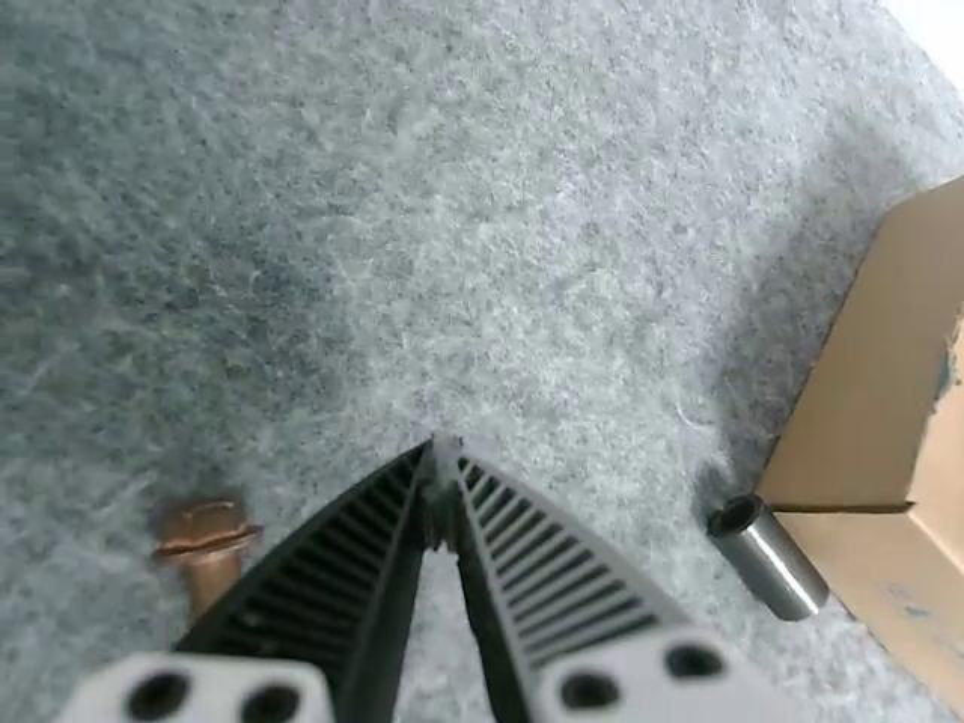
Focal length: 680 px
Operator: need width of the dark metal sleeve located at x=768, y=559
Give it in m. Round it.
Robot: 0.02 m
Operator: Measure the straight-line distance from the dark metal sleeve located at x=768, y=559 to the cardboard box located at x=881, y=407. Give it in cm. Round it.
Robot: 5 cm
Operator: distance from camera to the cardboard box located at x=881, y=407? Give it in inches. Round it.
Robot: 8 in
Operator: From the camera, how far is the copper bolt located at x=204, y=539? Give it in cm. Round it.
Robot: 13 cm
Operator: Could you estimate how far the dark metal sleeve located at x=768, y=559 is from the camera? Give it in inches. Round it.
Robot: 7 in
